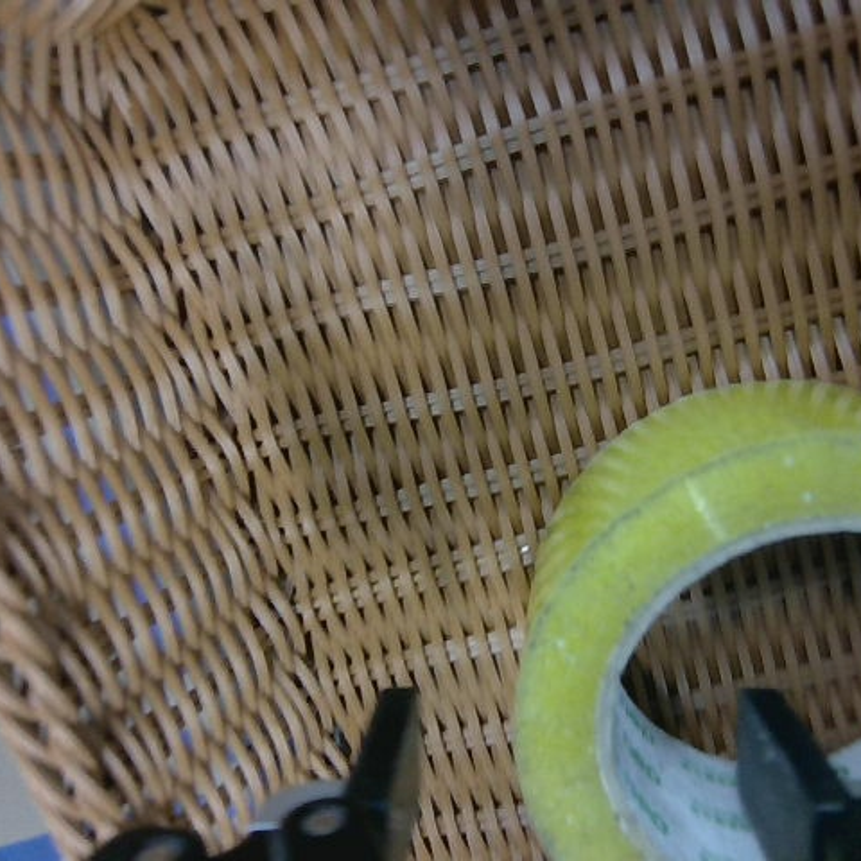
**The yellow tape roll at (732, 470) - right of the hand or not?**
Yes

